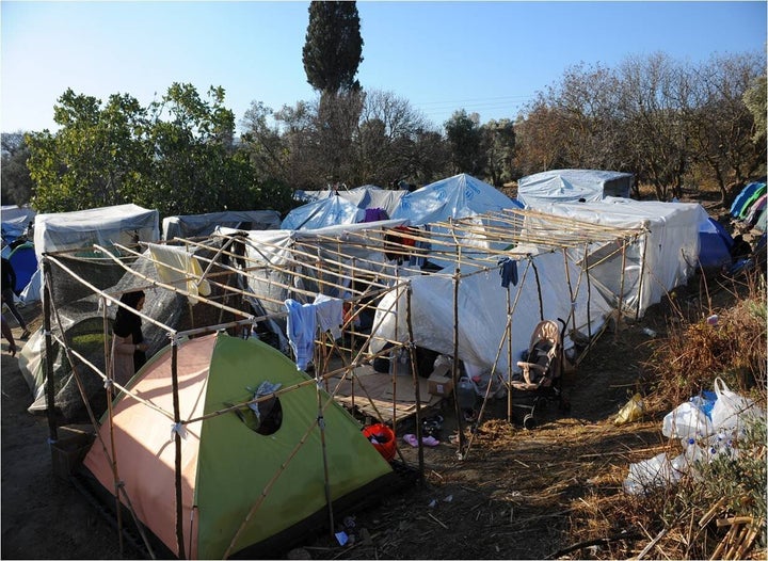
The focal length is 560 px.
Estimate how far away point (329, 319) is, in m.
4.848
